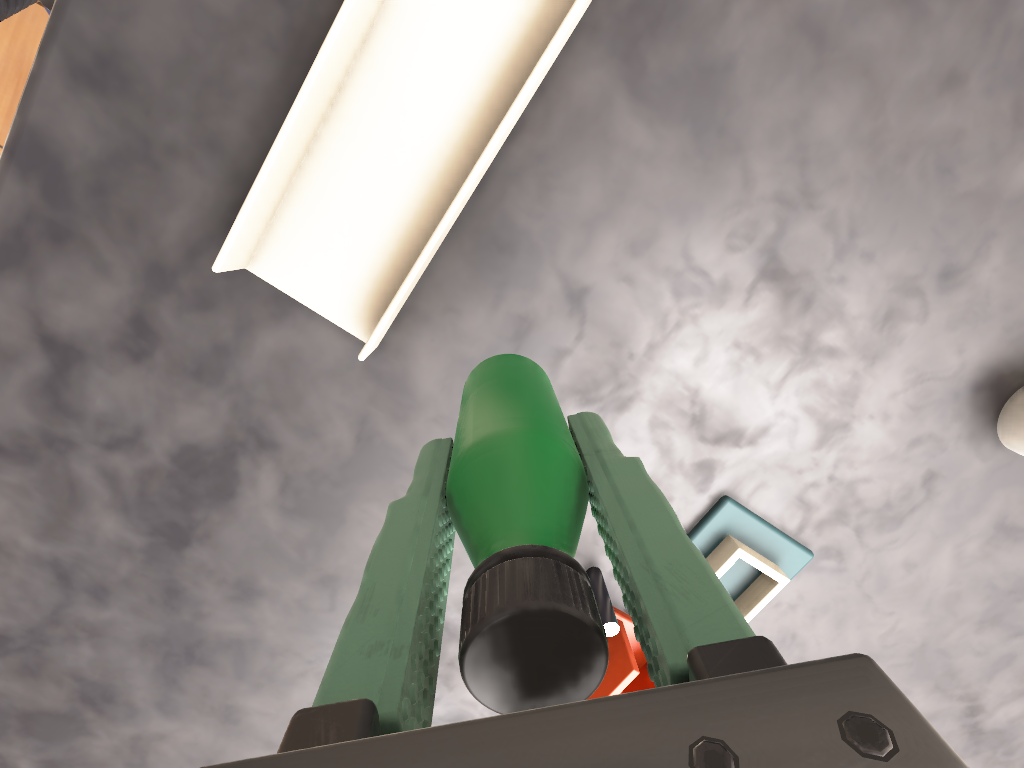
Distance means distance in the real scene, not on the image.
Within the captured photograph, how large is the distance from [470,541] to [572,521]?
24mm

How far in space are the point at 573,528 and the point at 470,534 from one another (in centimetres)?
2.4

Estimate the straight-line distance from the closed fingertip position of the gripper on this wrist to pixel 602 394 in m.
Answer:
0.153

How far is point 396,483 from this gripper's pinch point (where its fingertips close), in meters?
0.179

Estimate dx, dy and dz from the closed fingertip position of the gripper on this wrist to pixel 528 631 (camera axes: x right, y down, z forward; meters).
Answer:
(0.002, 0.018, -0.089)

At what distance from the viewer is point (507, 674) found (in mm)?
81

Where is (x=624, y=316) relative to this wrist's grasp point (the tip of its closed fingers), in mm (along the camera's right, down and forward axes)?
(69, -64, 126)

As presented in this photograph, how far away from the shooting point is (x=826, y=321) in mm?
299

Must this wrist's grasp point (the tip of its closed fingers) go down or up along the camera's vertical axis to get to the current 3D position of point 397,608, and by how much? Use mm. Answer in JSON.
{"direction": "down", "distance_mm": 20}

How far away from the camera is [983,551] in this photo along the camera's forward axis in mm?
360

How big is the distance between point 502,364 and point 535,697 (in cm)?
12.3

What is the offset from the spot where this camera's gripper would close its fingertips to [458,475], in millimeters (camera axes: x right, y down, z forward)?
(-15, 2, -43)

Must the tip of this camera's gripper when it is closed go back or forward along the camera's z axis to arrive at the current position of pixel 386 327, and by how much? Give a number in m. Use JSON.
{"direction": "forward", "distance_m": 0.102}

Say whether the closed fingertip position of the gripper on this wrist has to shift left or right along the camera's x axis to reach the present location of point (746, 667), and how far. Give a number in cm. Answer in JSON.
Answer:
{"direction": "right", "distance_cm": 3.1}

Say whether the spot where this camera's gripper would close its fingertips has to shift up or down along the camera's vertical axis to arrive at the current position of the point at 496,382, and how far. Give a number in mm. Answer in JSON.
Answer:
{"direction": "up", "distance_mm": 23}

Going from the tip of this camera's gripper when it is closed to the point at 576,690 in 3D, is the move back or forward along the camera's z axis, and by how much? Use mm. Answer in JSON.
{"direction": "back", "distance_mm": 84}

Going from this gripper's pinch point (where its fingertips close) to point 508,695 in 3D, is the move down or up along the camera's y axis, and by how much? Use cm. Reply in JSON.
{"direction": "down", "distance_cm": 3.2}

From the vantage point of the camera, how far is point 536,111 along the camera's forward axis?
256mm

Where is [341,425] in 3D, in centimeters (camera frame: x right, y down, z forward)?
(-11.0, 2.7, 30.7)

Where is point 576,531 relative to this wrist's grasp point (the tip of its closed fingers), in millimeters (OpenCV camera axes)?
(15, 12, -56)
